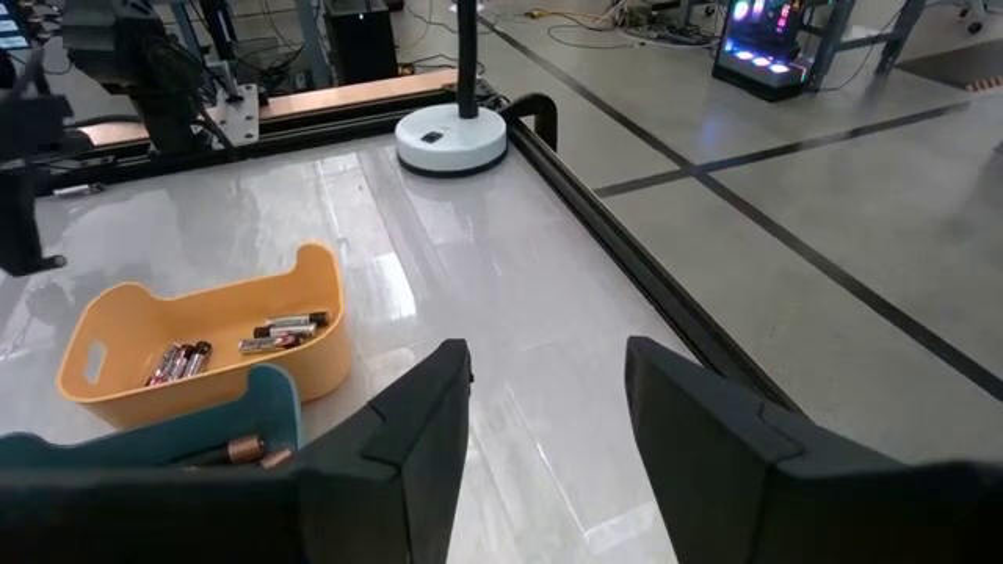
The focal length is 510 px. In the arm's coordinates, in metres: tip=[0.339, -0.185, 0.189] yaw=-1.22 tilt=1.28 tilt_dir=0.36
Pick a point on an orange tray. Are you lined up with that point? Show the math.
Orange tray: pixel (133, 321)
Spot straight below the gripper: below the picture
Error right in the picture ≈ -0.259 m
Error up in the picture ≈ 0.174 m
Picture right, in the arm's axes = (cos(yaw), sin(yaw)) = (cos(-1.22), sin(-1.22)) = (0.344, -0.939)
Picture up, in the arm's axes = (-sin(yaw), cos(yaw)) = (0.939, 0.344)
Move = error right × picture right + error up × picture up = -0.259 × (0.344, -0.939) + 0.174 × (0.939, 0.344) = (0.074, 0.303) m
Target = tip + move = (0.339, -0.185) + (0.074, 0.303) = (0.413, 0.118) m
Distance to move = √(0.074² + 0.303²) = 0.312 m
Lined up (within 0.02 m)? 0.312 ≥ 0.02, so no
